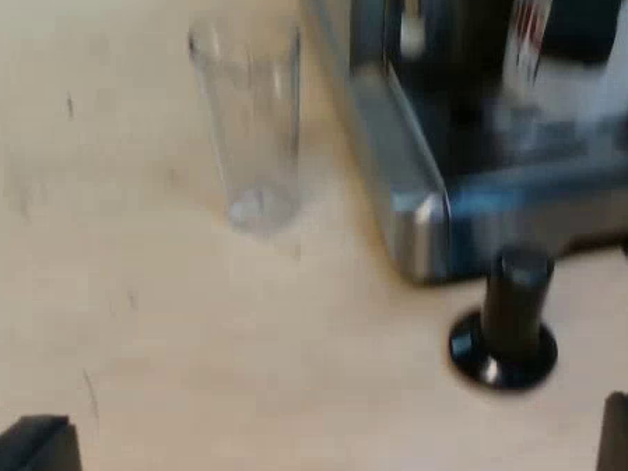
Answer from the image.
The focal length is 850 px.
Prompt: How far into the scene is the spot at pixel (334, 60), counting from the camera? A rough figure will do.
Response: 0.50 m.

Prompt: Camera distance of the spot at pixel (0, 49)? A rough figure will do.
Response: 0.59 m.

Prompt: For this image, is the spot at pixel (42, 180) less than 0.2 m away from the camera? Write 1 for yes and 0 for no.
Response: 0

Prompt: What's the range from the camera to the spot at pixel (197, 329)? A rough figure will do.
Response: 0.41 m.

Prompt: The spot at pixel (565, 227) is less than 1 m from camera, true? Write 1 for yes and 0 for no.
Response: 1

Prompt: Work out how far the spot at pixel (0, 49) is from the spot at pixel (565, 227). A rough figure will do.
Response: 0.40 m.

